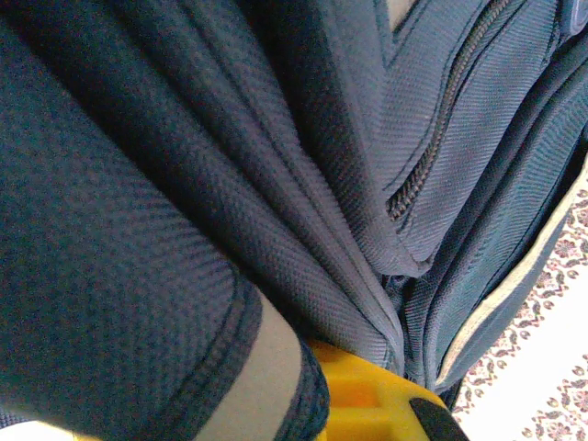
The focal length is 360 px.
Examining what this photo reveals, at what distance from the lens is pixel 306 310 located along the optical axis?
9.1cm

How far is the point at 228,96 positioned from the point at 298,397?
57mm

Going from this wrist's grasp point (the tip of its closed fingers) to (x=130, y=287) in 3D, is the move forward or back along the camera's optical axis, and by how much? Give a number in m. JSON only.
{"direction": "back", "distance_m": 0.043}

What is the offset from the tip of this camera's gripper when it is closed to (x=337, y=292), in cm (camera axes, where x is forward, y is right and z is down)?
(0.2, 1.2, -1.6)

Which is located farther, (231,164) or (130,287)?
(231,164)

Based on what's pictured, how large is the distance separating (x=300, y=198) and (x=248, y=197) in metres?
0.014

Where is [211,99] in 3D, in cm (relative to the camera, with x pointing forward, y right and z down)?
(7.1, -1.5, -2.5)

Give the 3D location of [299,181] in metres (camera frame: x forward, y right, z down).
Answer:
(0.086, 0.003, -0.010)

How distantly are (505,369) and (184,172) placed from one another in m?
0.667

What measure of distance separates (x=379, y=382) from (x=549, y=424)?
2.110 ft

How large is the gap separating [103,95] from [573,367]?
0.691 m

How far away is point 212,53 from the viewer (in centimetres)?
7.1

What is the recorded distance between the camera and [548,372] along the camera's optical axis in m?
0.541

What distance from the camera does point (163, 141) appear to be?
6.8 cm

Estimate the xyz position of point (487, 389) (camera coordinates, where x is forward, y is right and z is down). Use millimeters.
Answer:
(578, 322, 267)

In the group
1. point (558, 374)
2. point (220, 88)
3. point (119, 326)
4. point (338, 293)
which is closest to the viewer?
point (119, 326)

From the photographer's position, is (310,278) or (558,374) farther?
(558,374)

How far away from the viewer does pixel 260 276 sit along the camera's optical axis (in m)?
0.084

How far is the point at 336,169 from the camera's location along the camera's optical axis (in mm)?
94

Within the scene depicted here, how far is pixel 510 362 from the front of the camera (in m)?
0.570

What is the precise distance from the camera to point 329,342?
0.096 metres

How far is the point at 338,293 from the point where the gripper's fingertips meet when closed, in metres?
0.020

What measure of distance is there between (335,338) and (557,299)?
62.4 cm

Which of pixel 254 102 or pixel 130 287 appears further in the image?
pixel 254 102

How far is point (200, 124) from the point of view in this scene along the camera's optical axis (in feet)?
0.238

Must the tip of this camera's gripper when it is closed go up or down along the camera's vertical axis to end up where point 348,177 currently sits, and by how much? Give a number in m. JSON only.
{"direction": "up", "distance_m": 0.046}

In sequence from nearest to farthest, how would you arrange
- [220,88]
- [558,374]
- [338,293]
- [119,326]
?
[119,326] → [220,88] → [338,293] → [558,374]
